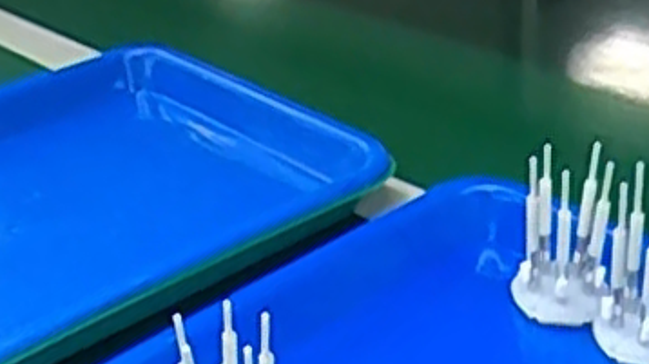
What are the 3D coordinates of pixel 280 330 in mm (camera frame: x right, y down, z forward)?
(-19, 62, 436)

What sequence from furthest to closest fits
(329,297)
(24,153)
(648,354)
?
(24,153)
(329,297)
(648,354)

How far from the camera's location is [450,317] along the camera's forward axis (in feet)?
1.561

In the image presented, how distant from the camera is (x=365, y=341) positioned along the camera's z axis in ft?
1.483

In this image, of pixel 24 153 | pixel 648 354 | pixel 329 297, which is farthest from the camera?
pixel 24 153

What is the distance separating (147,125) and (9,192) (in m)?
0.099

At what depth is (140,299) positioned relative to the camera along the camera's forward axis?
44.3 centimetres

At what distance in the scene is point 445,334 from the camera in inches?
18.37

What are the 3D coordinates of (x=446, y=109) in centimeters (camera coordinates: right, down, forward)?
(23.7, -14.1, 206.3)

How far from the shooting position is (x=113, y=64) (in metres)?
0.660

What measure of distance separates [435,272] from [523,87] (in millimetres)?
1335

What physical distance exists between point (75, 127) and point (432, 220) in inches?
10.92

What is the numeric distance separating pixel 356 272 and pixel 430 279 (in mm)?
36

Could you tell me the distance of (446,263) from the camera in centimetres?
48.8

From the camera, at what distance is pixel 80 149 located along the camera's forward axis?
2.189 feet

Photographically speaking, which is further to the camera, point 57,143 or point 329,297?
point 57,143

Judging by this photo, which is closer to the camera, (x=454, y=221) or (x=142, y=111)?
(x=454, y=221)

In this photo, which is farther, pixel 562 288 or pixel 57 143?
pixel 57 143

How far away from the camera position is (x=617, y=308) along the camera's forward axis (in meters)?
0.423

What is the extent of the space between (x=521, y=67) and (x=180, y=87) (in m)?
1.145

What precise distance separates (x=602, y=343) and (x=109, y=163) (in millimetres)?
364

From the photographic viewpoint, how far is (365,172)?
52.7 centimetres

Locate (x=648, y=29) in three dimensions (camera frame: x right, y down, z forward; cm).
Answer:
(77.7, -36.7, 258.9)
